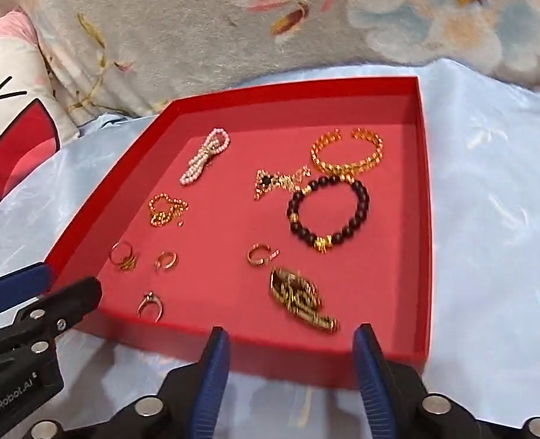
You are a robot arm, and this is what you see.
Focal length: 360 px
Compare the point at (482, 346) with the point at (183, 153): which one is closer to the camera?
the point at (482, 346)
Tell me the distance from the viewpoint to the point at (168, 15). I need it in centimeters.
39.6cm
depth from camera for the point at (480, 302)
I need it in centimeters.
17.4cm
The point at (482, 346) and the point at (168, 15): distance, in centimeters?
46.9cm
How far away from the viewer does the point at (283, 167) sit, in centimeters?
30.0cm
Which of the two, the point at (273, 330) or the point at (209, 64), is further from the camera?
the point at (209, 64)
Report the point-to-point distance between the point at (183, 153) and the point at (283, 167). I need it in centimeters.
12.0cm
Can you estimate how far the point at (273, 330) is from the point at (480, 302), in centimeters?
11.9cm
